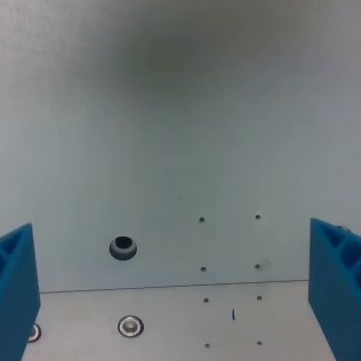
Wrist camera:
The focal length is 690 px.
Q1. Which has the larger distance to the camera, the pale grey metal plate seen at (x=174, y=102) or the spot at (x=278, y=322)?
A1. the spot at (x=278, y=322)

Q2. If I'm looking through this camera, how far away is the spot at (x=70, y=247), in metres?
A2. around 0.488m

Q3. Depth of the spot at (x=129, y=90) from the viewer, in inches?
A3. around 17.5in

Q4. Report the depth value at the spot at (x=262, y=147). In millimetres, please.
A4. around 465mm

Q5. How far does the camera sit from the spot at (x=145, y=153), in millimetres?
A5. around 462mm

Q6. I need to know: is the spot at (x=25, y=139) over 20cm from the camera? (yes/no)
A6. yes

